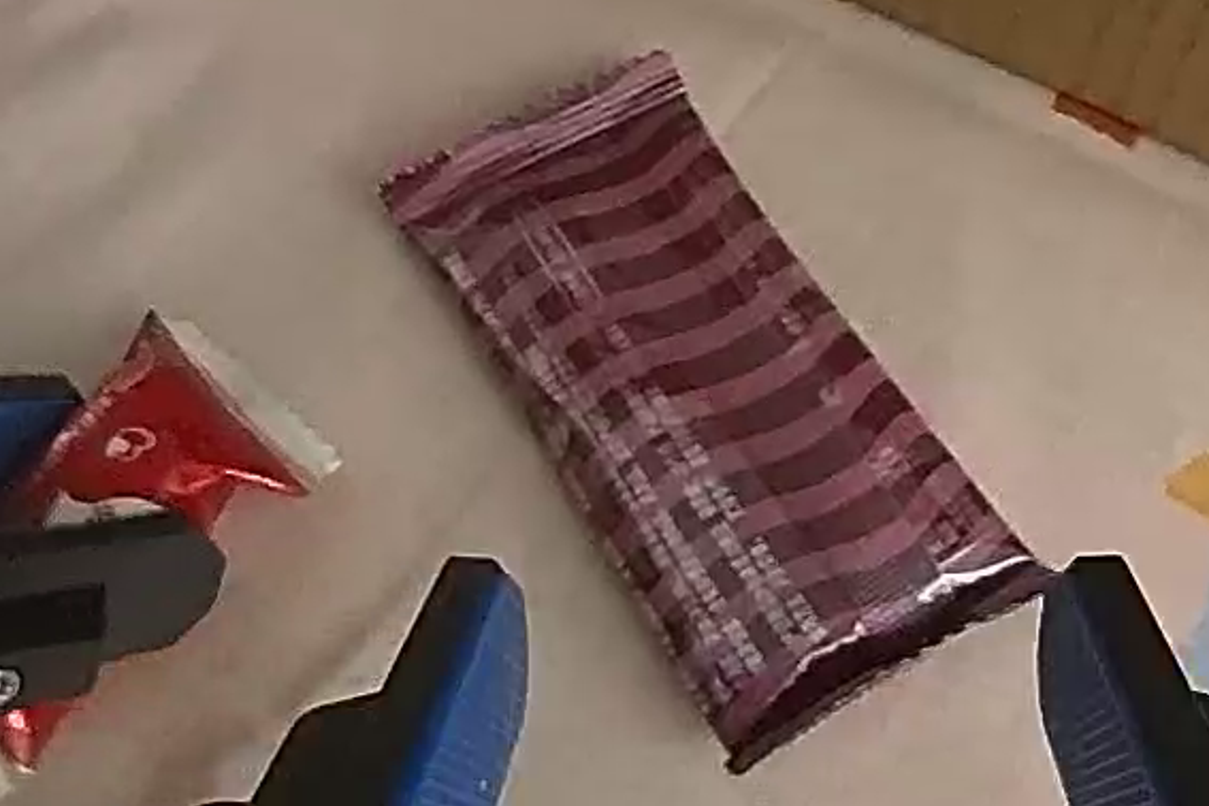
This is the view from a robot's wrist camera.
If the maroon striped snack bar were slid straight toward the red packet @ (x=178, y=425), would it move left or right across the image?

Left.

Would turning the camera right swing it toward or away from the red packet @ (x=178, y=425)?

Away from.

